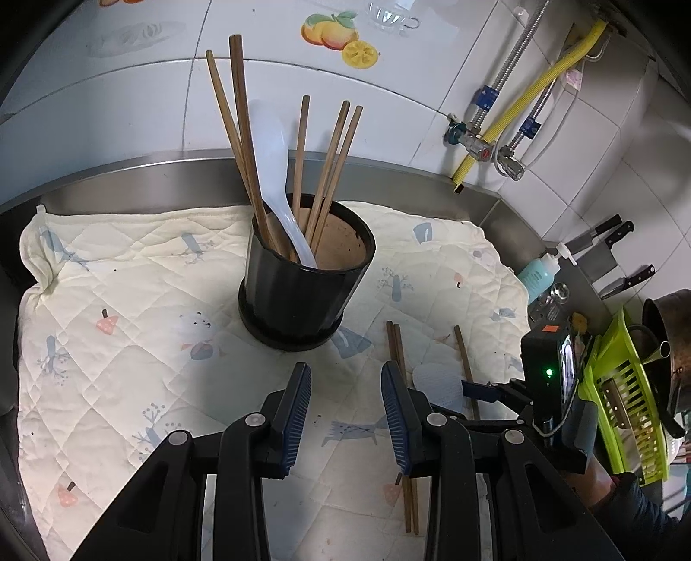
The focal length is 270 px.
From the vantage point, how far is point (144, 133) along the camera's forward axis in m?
0.174

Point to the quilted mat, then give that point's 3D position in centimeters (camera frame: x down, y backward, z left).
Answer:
(129, 302), at (0.3, -21.0, 22.5)

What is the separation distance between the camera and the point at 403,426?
78 mm

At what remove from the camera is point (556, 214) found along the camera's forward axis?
431mm

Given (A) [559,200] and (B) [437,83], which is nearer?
(B) [437,83]

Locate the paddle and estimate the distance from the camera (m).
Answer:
[436, 380], 0.285 m

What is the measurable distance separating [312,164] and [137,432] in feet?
1.091

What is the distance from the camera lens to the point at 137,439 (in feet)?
0.475

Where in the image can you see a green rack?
[626,401]

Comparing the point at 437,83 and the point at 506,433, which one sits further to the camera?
the point at 437,83

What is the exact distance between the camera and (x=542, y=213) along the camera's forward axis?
1.511 feet

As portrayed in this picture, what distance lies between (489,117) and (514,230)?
27.8cm

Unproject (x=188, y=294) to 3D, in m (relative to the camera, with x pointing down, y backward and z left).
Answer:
(-0.006, -0.245, 0.165)

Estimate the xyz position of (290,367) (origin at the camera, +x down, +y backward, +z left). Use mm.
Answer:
(64, -243, 52)

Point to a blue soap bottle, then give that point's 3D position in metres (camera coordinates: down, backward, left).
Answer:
(536, 271), at (-0.057, -0.443, -0.391)

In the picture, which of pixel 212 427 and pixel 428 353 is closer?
pixel 212 427

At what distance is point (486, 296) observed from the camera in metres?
0.429

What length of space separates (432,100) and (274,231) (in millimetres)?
301

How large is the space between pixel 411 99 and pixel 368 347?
32.9cm

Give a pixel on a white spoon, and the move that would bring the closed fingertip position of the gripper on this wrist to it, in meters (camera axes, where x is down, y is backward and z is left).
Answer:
[276,172], offset (-0.138, -0.064, 0.056)

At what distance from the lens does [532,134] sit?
324 millimetres

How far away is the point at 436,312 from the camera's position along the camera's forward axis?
1.173 feet

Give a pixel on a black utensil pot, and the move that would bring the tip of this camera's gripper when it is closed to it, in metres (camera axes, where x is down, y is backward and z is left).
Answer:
[302, 284], offset (-0.045, -0.055, 0.030)
